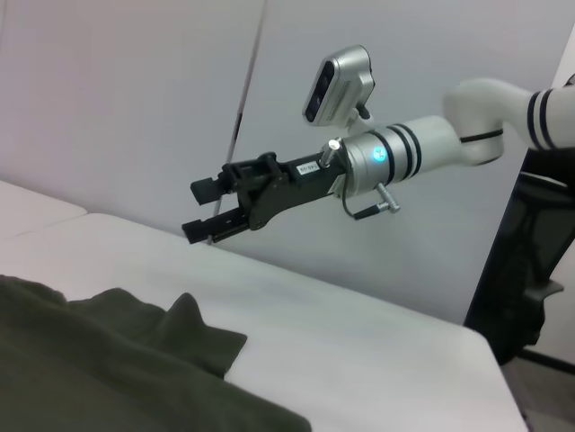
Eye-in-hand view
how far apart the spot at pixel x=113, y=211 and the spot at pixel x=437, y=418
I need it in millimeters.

They're about 572mm apart.

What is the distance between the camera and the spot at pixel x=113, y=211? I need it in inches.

That's 33.7in.

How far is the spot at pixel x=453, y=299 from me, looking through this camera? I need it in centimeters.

80.2cm from the camera.

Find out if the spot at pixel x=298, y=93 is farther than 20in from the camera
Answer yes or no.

Yes

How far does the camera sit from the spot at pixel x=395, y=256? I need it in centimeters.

Maybe 80.1cm.

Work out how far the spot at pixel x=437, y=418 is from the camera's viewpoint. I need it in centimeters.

49.7cm.

